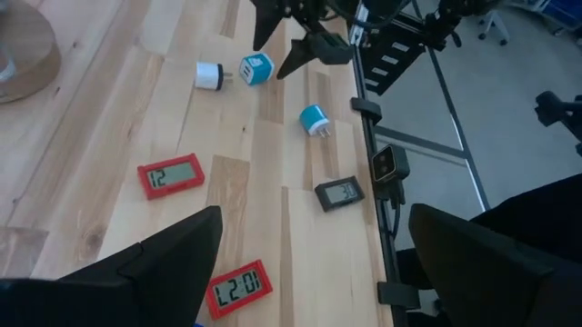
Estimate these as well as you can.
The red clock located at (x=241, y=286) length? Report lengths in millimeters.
Somewhere around 62 millimeters.
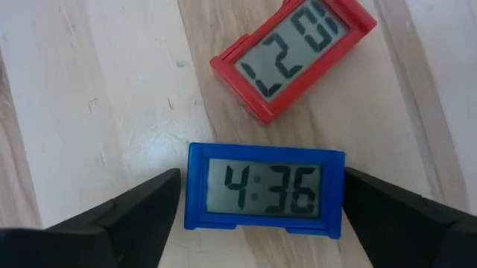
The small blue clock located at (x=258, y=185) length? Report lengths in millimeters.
Somewhere around 63 millimeters.
